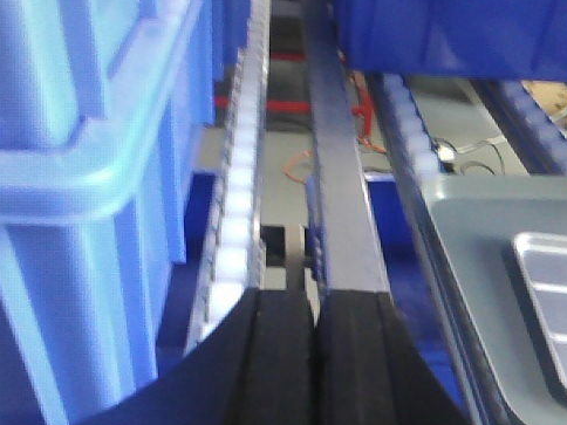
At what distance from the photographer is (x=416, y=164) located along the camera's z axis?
1.710 feet

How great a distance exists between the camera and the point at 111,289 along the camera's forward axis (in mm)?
243

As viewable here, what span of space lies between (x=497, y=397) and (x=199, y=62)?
0.367 metres

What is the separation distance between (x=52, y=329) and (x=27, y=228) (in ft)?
0.157

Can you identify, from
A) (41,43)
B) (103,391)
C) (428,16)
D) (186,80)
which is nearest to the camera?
(41,43)

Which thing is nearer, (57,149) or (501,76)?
(57,149)

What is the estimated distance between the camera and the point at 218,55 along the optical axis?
0.596 m

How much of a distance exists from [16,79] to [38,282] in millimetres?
78

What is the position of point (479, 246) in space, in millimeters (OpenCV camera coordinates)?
(145, 25, 420)

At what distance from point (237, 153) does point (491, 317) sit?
0.238 meters

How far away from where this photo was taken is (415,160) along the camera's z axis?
52.4 cm

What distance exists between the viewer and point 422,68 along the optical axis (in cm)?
68.4

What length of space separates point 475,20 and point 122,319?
0.518 m

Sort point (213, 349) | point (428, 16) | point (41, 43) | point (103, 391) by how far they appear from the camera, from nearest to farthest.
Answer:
1. point (213, 349)
2. point (41, 43)
3. point (103, 391)
4. point (428, 16)

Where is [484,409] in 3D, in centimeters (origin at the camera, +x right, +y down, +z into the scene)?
(11.1, 10.9, 31.5)

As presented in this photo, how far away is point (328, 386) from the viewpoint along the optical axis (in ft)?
0.273

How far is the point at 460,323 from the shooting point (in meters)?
0.359

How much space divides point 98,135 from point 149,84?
0.043 m

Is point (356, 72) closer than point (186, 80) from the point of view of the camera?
No

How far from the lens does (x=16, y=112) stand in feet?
0.579

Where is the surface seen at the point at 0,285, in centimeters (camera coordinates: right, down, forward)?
(-9.8, 2.5, 20.4)

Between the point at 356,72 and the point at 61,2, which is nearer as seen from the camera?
the point at 61,2

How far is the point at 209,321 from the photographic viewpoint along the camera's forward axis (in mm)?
342
